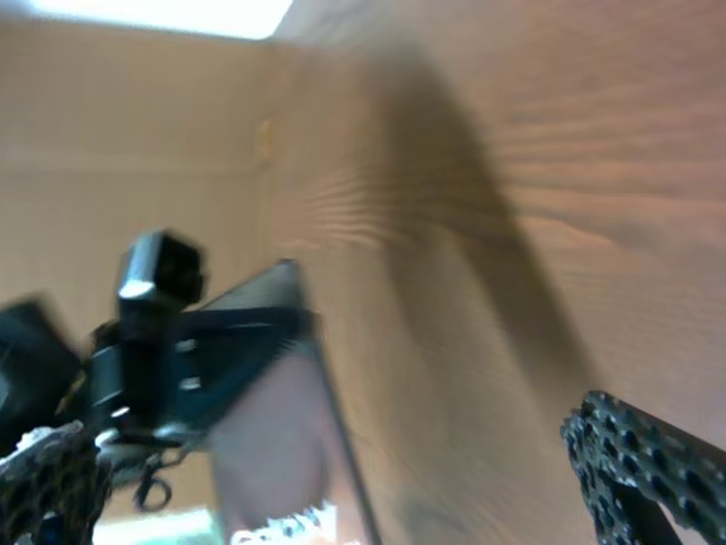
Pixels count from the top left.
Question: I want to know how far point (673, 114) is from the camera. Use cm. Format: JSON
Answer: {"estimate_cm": 19.2}

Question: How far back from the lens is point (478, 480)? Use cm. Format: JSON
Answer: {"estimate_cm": 30.8}

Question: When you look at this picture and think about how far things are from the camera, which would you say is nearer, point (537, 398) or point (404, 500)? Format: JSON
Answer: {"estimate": "point (537, 398)"}

